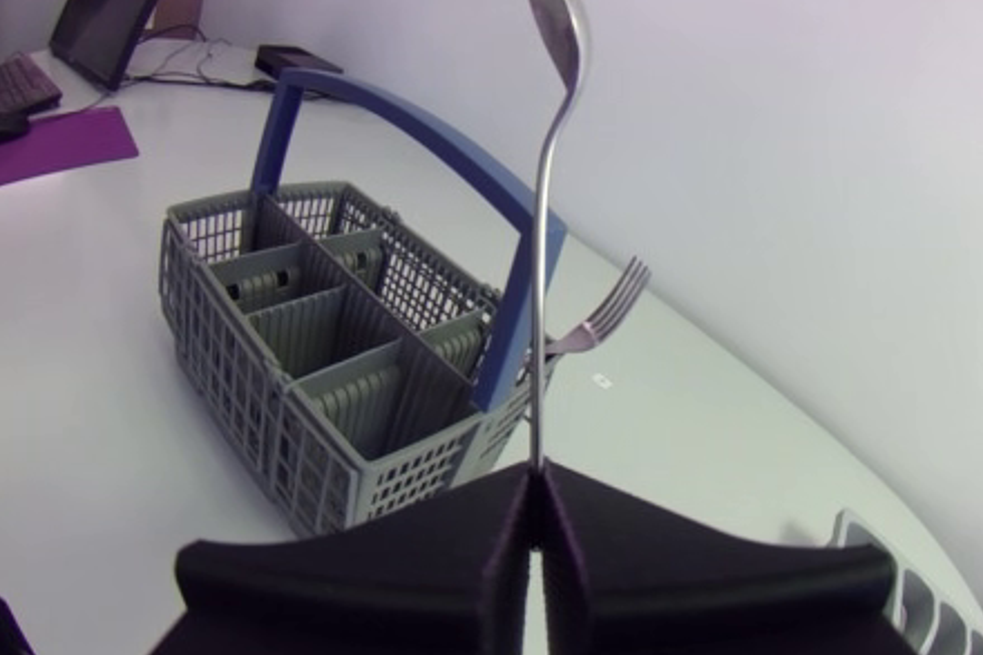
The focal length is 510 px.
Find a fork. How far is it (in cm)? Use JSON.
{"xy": [595, 329], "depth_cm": 28.4}
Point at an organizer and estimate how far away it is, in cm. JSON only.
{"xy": [376, 394], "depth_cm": 24.5}
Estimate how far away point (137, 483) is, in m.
0.22
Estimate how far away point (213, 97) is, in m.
0.71
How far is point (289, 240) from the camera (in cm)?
28.7
